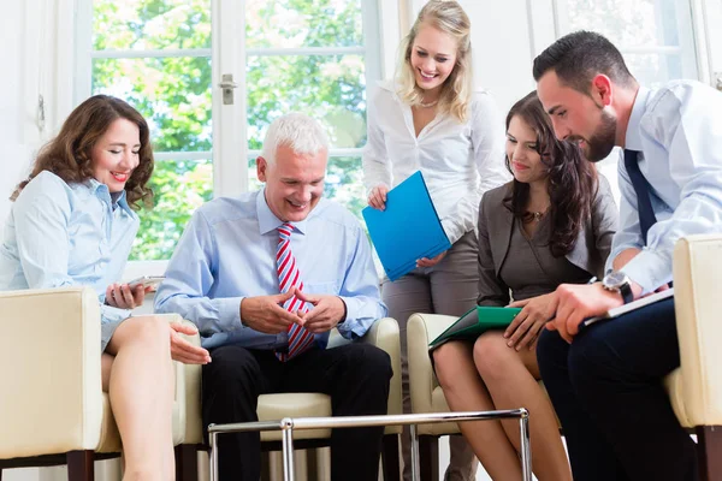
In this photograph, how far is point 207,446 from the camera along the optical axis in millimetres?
2076

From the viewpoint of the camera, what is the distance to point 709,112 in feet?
5.47

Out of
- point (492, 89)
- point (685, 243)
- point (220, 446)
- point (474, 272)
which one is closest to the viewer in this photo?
point (685, 243)

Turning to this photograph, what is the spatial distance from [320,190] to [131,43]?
4.71ft

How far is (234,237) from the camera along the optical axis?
233cm

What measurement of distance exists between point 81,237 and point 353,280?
2.33ft

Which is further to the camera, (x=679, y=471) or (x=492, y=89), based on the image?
(x=492, y=89)

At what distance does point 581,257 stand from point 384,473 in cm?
73

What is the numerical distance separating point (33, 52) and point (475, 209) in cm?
169

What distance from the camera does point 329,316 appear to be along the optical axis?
2.16m

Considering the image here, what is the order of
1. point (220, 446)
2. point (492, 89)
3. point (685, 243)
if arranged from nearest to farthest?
1. point (685, 243)
2. point (220, 446)
3. point (492, 89)

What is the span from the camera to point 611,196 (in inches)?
92.0

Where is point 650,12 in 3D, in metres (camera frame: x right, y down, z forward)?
(1.12, -0.88, 3.41)

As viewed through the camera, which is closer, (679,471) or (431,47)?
(679,471)

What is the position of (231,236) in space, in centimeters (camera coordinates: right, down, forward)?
(-34, -1, 233)

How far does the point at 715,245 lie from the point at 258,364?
3.55 feet

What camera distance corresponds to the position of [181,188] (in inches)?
128

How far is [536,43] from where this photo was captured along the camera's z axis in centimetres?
329

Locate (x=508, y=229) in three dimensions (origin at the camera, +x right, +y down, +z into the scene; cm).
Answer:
(39, -3, 234)

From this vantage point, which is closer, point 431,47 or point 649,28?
point 431,47

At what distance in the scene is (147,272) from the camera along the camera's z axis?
311 centimetres

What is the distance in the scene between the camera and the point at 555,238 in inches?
88.4

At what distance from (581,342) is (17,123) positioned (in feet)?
7.15
